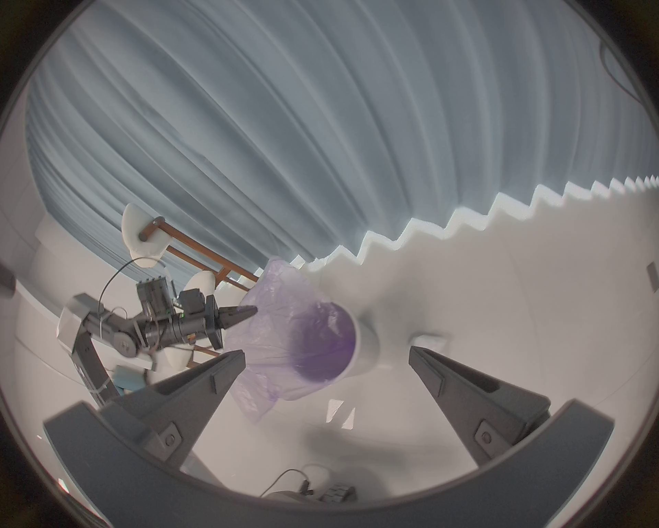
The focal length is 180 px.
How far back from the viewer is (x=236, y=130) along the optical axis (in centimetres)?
43.2

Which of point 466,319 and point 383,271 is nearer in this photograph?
point 466,319

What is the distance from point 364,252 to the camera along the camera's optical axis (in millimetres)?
791

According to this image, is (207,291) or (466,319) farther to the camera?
(207,291)

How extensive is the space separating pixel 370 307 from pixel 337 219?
350 millimetres

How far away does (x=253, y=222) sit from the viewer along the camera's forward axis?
30.03 inches

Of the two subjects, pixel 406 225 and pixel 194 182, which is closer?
pixel 194 182

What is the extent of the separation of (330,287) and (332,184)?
43.9cm

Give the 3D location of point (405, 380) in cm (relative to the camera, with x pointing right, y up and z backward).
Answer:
(23.0, -34.8, -45.1)

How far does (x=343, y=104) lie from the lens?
0.340 meters

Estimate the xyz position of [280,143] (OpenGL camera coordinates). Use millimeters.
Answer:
(-135, 336, -426)

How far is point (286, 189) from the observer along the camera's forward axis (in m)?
0.610

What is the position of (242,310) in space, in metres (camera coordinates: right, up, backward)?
(-0.168, -0.090, -0.318)

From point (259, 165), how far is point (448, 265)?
724 mm

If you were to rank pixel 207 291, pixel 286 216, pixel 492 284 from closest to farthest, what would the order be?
pixel 492 284
pixel 207 291
pixel 286 216

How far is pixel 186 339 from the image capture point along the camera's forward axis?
0.253 m

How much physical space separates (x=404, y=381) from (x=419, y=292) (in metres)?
0.293

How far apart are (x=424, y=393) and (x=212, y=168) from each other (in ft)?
3.088

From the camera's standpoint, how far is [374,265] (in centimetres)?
72.7

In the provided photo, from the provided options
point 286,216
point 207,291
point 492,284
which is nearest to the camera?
point 492,284

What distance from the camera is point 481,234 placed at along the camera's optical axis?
514mm

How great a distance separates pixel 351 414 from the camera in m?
0.474

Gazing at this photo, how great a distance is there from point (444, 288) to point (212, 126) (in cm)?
88.9
